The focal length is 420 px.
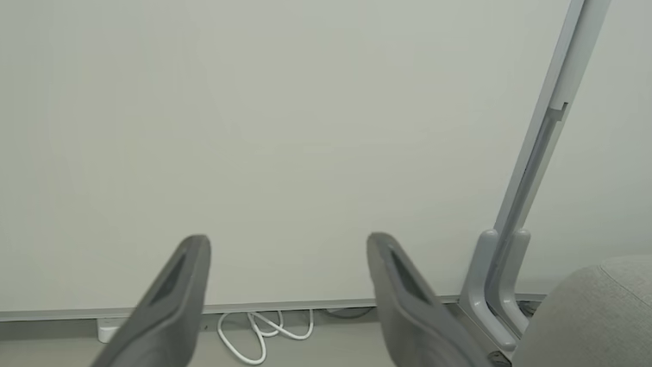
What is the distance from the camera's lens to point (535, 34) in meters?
0.733

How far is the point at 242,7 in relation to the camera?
59.9 cm

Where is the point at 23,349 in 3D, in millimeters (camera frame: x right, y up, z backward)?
(-542, -296, -694)

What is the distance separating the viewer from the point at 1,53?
21.18 inches

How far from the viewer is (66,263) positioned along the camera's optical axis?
2.191ft

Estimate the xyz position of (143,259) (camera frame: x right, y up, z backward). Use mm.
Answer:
(-314, -131, -701)

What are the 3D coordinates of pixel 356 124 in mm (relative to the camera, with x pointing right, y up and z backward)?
(51, 96, -710)

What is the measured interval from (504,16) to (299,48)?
338mm

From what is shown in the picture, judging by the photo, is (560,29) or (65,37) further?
(560,29)

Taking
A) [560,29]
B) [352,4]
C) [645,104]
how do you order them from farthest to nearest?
[645,104] > [560,29] > [352,4]

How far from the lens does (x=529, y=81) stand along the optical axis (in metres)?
0.764

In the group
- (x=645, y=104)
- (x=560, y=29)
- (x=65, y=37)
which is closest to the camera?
(x=65, y=37)

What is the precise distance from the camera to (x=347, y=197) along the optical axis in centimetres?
75.8

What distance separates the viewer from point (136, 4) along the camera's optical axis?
0.563 meters

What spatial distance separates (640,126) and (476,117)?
1.196 feet

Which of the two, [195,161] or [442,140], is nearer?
[195,161]

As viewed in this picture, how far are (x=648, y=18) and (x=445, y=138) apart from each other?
1.334 feet

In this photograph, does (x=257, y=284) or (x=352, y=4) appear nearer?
(x=352, y=4)

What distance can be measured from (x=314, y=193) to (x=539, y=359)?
0.430 meters

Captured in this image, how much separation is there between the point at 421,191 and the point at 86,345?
68.3 centimetres

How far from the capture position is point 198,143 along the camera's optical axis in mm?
652

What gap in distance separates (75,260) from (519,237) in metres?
0.856

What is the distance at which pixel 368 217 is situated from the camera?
0.786m
